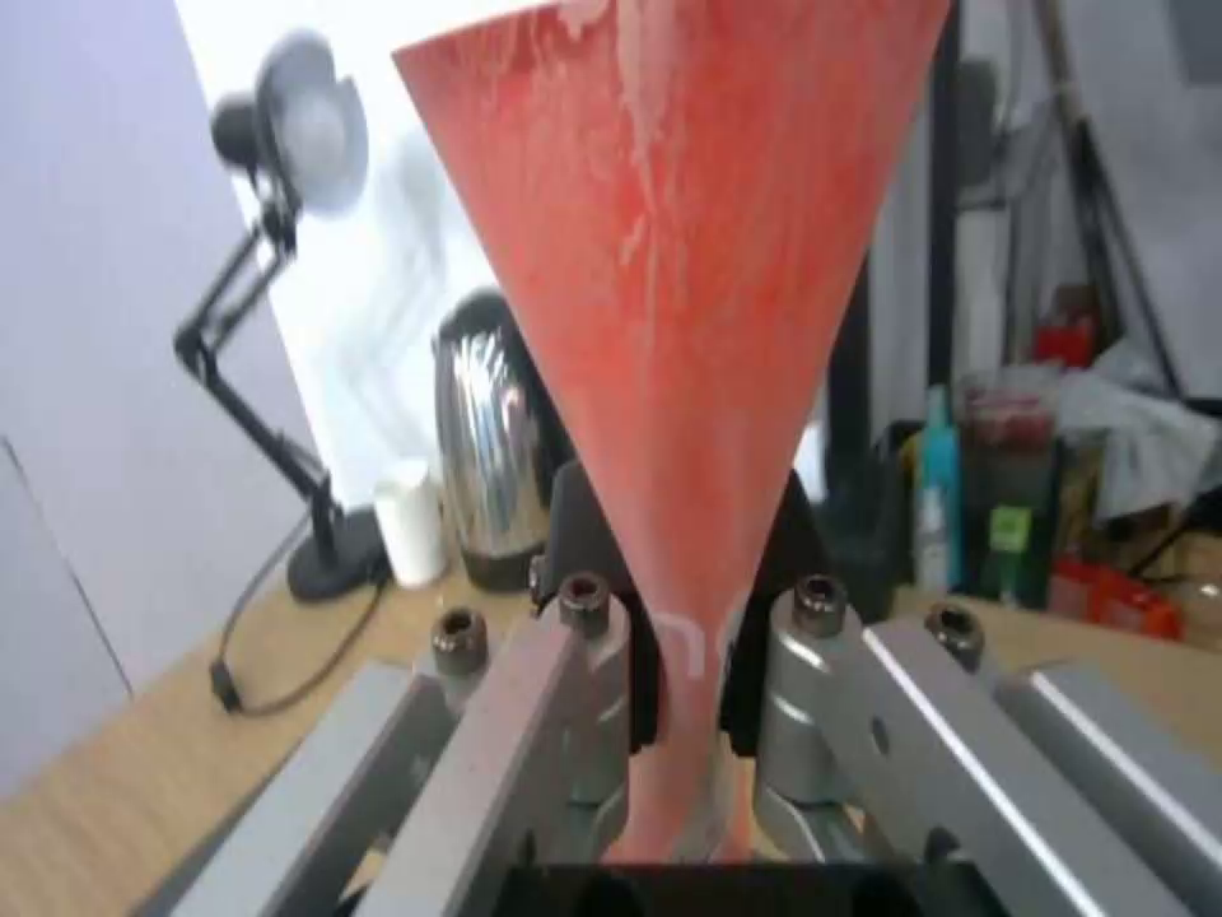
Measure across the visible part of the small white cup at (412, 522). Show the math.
Physical size ~ 6.1 cm
Edge pixels: (382, 532), (440, 514)
Size in the image = sqrt((440 - 382)**2 + (532 - 514)**2) = 61 px
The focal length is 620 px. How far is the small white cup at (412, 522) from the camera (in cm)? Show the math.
Distance from the camera = focal length * physical size / size in the image = 620 * 6.1 / 61 = 62.0 cm
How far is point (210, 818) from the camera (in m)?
0.450
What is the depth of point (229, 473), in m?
1.003
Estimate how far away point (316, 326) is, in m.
0.952
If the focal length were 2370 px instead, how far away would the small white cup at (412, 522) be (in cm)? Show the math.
Distance from the camera = focal length * physical size / size in the image = 2370 * 6.1 / 61 = 237.0 cm
